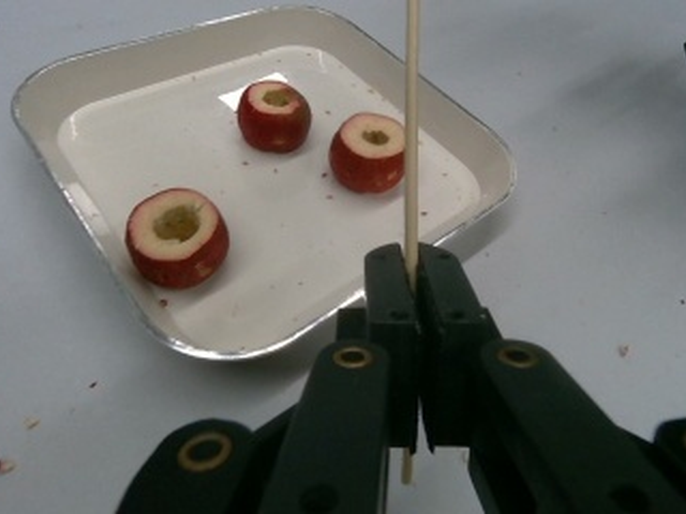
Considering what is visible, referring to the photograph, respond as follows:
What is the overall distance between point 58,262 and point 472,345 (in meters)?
0.14

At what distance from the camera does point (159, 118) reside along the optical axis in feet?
0.64

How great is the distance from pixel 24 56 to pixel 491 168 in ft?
0.70

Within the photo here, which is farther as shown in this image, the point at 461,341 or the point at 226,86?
the point at 226,86

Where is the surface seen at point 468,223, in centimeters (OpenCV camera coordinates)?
(4.4, -1.2, 16.1)

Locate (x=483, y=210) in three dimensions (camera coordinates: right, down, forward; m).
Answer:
(0.051, -0.017, 0.166)

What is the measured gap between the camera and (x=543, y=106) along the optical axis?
0.24 m

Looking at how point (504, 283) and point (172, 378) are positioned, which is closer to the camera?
point (172, 378)

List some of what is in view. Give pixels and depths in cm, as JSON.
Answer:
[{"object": "tray", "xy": [483, 150], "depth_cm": 19.5}]

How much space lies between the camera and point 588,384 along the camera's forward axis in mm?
150

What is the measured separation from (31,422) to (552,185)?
209 mm

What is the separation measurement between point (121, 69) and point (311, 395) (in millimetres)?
189

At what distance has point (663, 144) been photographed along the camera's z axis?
235mm

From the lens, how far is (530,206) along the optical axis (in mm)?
196

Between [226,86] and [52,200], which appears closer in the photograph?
[52,200]

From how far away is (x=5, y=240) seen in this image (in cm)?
15.6

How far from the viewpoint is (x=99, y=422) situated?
0.416ft

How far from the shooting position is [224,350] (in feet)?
0.46
